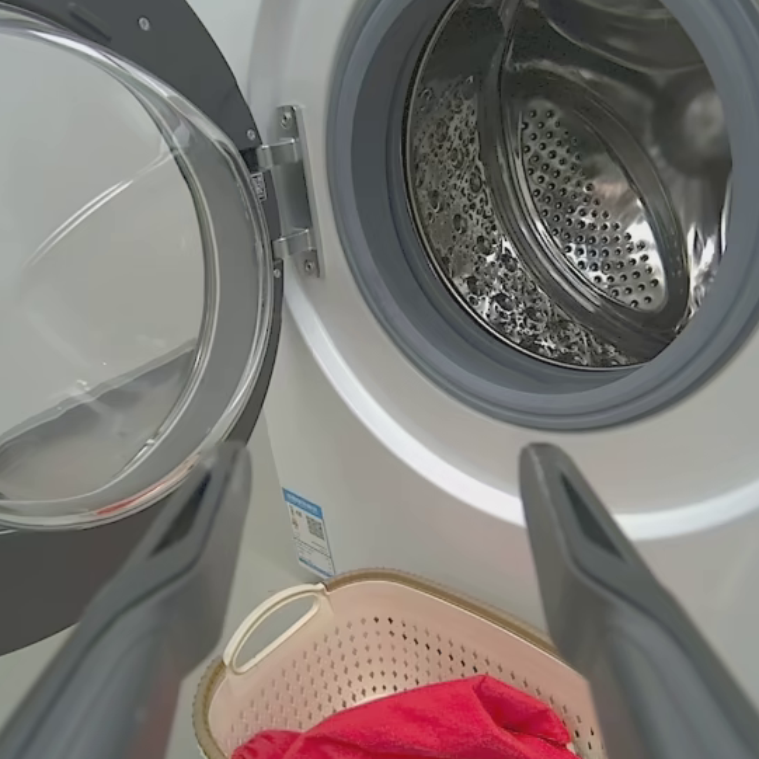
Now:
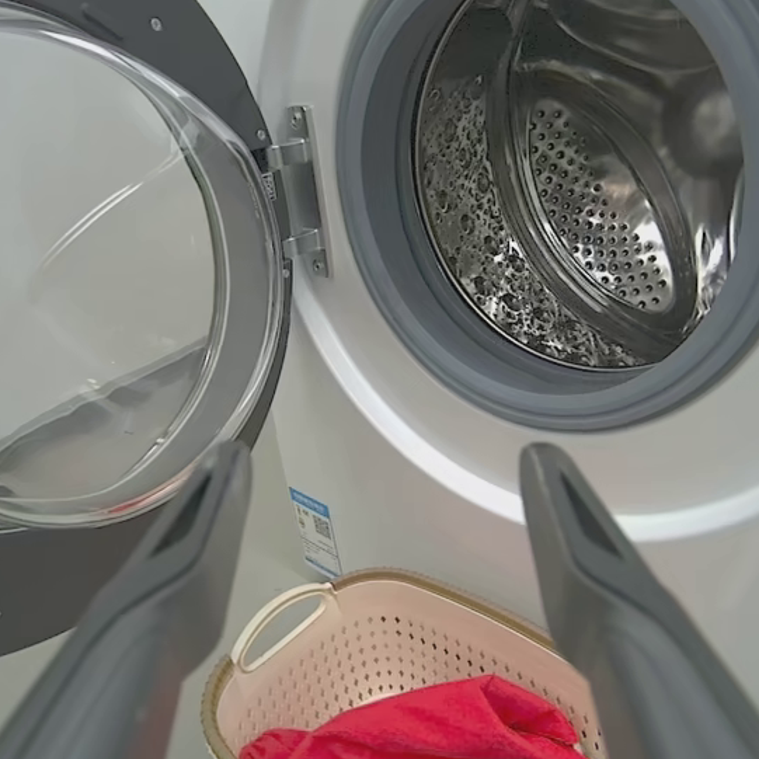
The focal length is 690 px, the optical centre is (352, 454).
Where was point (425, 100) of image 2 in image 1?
[415, 99]
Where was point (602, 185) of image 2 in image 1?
[594, 185]
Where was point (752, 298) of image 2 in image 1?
[741, 296]
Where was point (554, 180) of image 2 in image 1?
[546, 179]
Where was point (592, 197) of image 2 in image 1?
[584, 196]
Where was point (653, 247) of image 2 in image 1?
[645, 246]
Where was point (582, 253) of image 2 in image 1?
[575, 252]
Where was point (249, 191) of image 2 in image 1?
[238, 192]
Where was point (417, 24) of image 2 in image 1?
[406, 23]
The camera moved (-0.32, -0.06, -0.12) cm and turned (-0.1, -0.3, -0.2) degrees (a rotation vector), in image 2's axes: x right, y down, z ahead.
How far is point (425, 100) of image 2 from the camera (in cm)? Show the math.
Match in image 1: (415, 99)
Lens distortion: small
Without the rotation = (415, 99) rotated by (0.1, 0.3, 0.2) degrees = (420, 98)
Disparity in x = 420 - 425 = -5 px, too small to triangulate
Estimated depth ≈ 51.3 cm
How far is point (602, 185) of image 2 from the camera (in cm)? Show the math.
Match in image 1: (594, 185)
Lens distortion: small
Without the rotation = (594, 185) rotated by (0.1, 0.3, 0.2) degrees = (599, 184)
Disparity in x = 599 - 602 = -3 px, too small to triangulate
Estimated depth ≈ 69.7 cm
